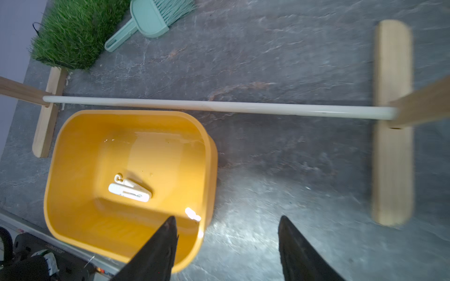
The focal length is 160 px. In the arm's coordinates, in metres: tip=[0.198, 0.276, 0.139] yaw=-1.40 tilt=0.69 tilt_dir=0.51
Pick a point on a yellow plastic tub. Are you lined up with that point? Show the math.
Yellow plastic tub: pixel (157, 146)
Where the gripper would land if lowered straight down: (251, 194)
Offset right in the image: about -0.151 m
Offset up in the image: about 0.063 m
Image right, in the arm's axes = (cos(yaw), sin(yaw)) = (cos(-1.40), sin(-1.40)) = (0.170, -0.985)
Image up, in the arm's axes = (-sin(yaw), cos(yaw)) = (0.985, 0.170)
Move = offset right * image right + offset up * image up = -0.151 * (0.170, -0.985) + 0.063 * (0.985, 0.170) = (0.036, 0.159) m
New position = tip + move = (0.198, 0.276) + (0.036, 0.159) = (0.234, 0.435) m
Distance to move = sqrt(0.036^2 + 0.159^2) = 0.163 m
Lined up (within 0.02 m)? 0.163 >= 0.02, so no
